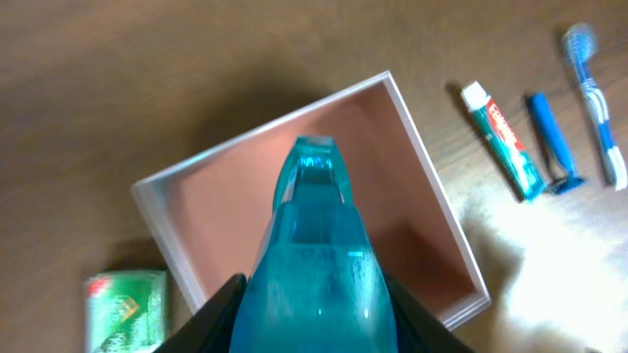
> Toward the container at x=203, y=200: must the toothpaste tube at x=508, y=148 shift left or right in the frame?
left
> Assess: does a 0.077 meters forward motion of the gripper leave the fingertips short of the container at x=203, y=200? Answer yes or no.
yes
